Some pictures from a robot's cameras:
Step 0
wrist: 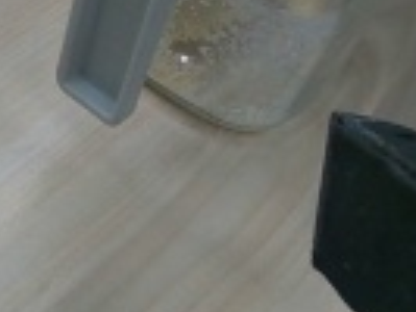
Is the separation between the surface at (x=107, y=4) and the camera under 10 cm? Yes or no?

No

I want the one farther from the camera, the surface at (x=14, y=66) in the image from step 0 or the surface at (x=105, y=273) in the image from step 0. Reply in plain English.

My answer is the surface at (x=14, y=66) in the image from step 0.

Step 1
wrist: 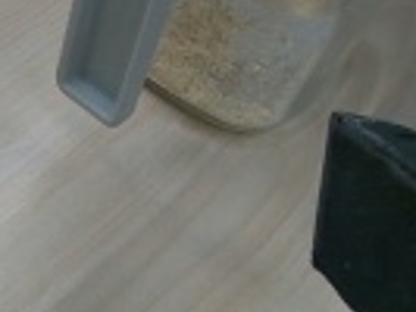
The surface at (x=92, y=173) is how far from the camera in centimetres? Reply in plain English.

Looks like 18.6 cm.

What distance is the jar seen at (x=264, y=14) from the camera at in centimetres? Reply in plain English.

Roughly 17.8 cm from the viewpoint.

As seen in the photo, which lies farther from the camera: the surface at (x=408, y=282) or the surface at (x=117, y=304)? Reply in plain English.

The surface at (x=117, y=304), I'd say.

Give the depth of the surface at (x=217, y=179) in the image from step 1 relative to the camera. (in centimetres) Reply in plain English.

19.7 cm, roughly.

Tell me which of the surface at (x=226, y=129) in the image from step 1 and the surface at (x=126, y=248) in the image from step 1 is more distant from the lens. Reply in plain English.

That would be the surface at (x=226, y=129) in the image from step 1.

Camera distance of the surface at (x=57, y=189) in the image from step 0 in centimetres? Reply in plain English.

The depth is 17.9 cm.

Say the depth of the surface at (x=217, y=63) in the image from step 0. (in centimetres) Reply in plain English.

Around 19.1 cm.

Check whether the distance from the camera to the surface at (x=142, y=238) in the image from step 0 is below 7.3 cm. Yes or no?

No

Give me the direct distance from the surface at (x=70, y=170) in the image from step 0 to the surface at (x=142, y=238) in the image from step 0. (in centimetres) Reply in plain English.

It's about 2.7 cm.

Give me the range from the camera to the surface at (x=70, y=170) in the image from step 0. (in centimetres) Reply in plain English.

The camera is 18.4 cm from the surface at (x=70, y=170) in the image from step 0.

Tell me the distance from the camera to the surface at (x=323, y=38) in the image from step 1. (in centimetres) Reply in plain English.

It's roughly 19.0 cm from the lens.

